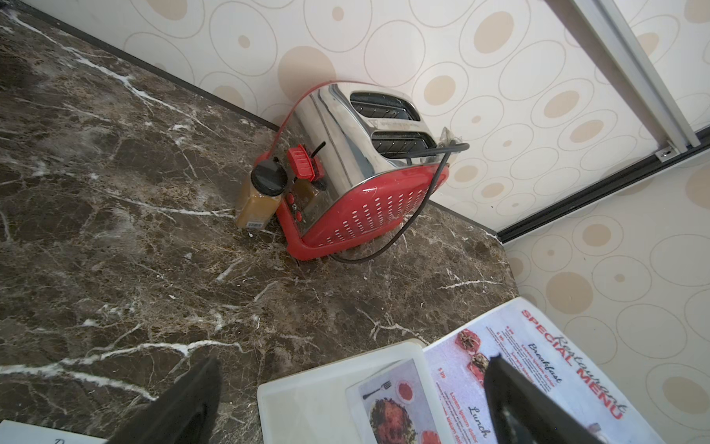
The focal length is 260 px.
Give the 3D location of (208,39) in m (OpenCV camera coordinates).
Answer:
(-0.236, -0.275, 0.422)

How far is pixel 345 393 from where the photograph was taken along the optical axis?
230 millimetres

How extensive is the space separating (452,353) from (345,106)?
0.275 m

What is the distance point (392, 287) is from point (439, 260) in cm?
17.6

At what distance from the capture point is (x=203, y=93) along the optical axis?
457 millimetres

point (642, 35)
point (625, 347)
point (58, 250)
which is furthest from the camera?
point (625, 347)

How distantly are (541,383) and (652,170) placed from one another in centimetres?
76.1

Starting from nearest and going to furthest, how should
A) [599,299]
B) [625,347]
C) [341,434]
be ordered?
[341,434], [625,347], [599,299]

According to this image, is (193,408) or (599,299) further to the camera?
(599,299)

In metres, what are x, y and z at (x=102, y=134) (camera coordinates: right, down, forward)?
(-0.328, -0.107, 0.337)

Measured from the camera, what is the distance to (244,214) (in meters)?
0.353

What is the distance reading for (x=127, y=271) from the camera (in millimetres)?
290

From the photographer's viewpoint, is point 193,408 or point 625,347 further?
point 625,347

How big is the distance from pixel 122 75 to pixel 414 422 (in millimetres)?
554

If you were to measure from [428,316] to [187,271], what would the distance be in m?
0.418

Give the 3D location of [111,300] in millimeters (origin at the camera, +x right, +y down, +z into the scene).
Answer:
(-255, 77, 271)

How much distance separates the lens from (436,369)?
194 mm

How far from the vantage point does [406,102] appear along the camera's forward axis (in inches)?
16.89

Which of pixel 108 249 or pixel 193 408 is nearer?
pixel 193 408

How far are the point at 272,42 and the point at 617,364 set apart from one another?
0.946 metres

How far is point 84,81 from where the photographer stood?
0.353 meters

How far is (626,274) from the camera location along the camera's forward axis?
2.075ft

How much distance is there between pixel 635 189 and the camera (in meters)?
0.666
